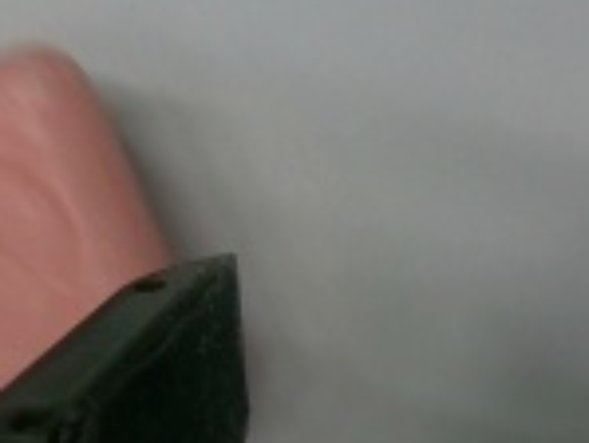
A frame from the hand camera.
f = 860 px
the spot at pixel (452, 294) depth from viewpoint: 17.1 centimeters
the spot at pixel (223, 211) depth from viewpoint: 18.5 centimeters
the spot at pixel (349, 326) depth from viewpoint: 17.1 centimeters
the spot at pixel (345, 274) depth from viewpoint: 17.6 centimeters
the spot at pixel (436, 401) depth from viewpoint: 16.2 centimeters
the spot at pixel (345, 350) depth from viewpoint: 16.9 centimeters
